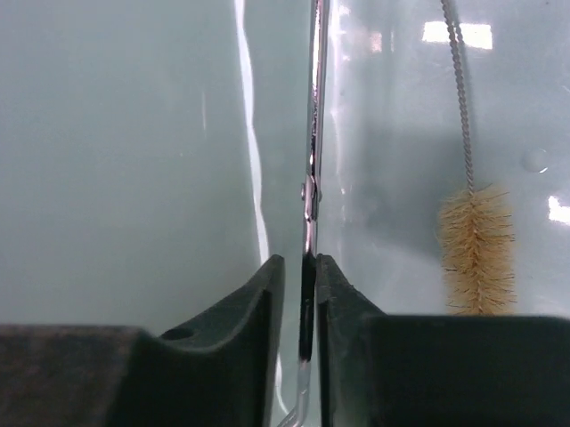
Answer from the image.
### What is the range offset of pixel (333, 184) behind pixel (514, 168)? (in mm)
about 40mm

